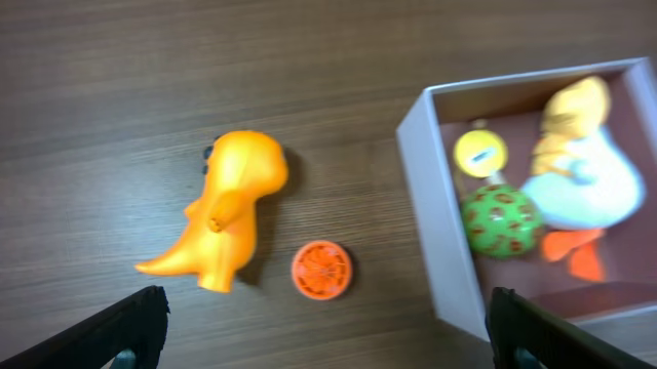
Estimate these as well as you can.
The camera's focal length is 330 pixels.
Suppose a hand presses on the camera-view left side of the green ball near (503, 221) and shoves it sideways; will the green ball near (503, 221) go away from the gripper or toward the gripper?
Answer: away from the gripper
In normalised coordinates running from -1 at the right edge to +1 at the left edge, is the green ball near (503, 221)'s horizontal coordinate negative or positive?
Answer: negative
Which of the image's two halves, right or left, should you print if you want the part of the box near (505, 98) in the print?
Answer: right
